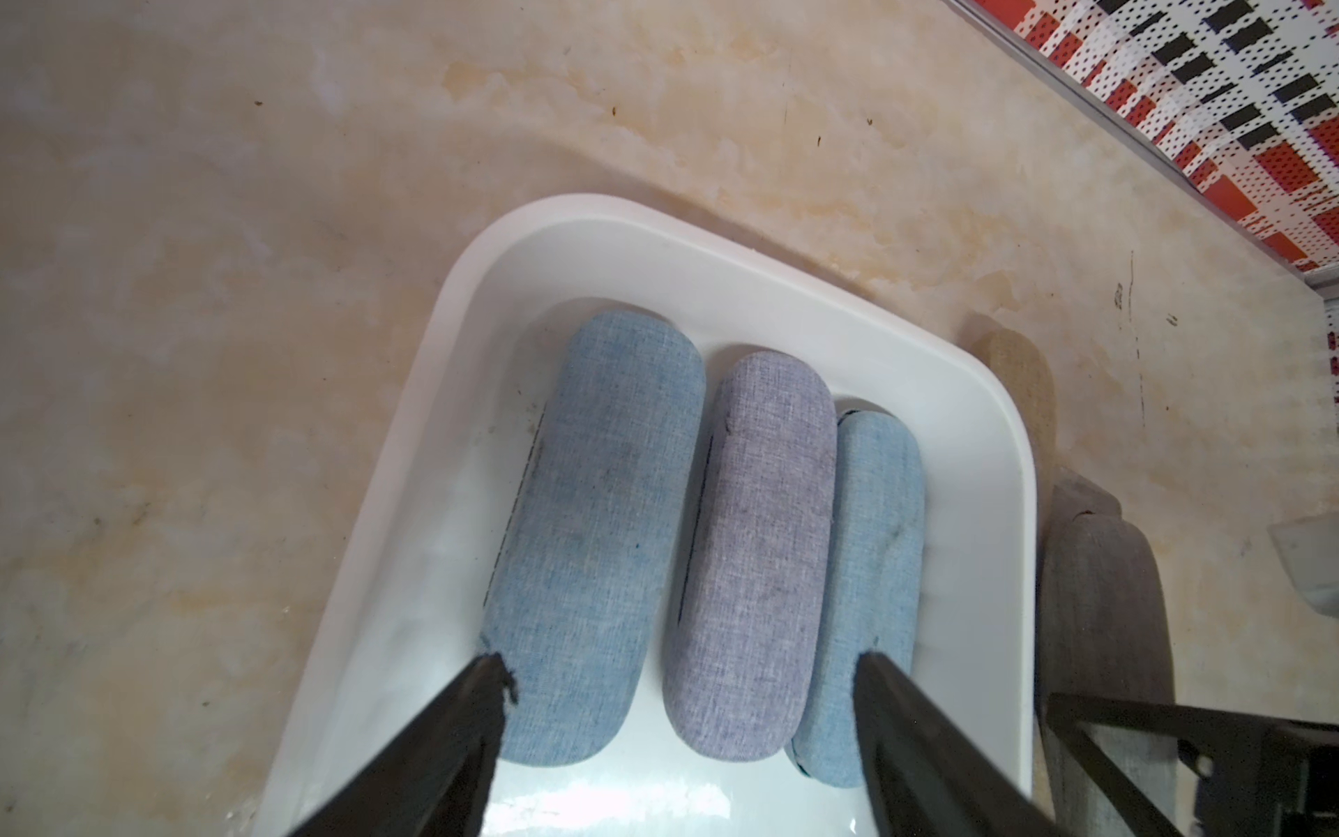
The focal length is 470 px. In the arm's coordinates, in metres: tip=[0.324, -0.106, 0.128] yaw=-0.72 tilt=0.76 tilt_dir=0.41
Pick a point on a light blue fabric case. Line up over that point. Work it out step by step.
Light blue fabric case: at (593, 530)
Going straight down, the gripper lands at: (593, 610)
Error right in the image ≈ -0.001 m
Error up in the image ≈ 0.026 m
Image right, in the arm's axes = (cos(yaw), sin(yaw)) = (cos(-0.72), sin(-0.72)) = (0.752, -0.659)
Image up, in the arm's axes = (-sin(yaw), cos(yaw)) = (0.659, 0.752)
Move = error right × image right + error up × image up = -0.001 × (0.752, -0.659) + 0.026 × (0.659, 0.752) = (0.016, 0.020) m
New position = tip + move = (0.324, -0.106) + (0.016, 0.020) = (0.340, -0.086) m
Distance to move = √(0.016² + 0.020²) = 0.026 m
Lined up to begin with (within 0.02 m)? 0.026 ≥ 0.02, so no
